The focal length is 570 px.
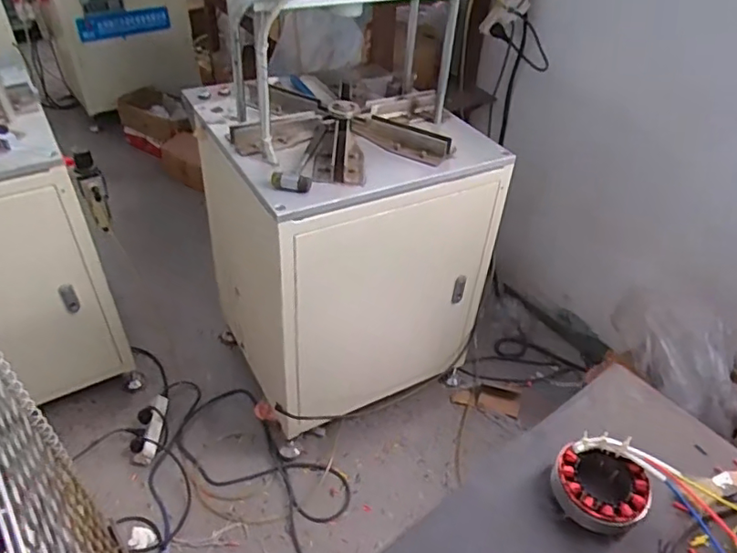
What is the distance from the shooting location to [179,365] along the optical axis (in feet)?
5.332

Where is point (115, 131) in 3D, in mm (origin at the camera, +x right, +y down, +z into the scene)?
(-1139, -650, 2548)

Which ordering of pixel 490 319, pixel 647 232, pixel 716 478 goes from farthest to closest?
pixel 490 319
pixel 647 232
pixel 716 478

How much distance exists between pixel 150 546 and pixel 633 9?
162.0 centimetres

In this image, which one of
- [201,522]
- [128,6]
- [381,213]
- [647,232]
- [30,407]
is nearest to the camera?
[30,407]

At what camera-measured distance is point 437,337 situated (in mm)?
1429

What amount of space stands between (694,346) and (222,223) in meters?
1.120

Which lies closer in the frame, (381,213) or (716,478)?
(716,478)

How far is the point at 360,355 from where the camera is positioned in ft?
4.423

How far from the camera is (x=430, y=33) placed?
1.609 metres

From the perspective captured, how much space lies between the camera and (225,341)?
1677 mm

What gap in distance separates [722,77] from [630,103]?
0.220 metres

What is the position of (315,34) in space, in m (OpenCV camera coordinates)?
(-0.149, -0.677, 1.584)

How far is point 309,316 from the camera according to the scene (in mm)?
1173

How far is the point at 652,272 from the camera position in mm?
1468

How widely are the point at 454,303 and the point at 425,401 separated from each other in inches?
13.54

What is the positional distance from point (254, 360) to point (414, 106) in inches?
29.99

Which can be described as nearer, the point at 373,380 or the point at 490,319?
the point at 373,380

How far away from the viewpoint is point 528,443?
1.971 ft

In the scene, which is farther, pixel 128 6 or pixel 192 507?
pixel 128 6

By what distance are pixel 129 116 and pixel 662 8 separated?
6.567 ft

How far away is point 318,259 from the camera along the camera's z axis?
1096 mm

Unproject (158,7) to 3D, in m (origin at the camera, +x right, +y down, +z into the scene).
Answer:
(-0.902, -1.152, 2.429)
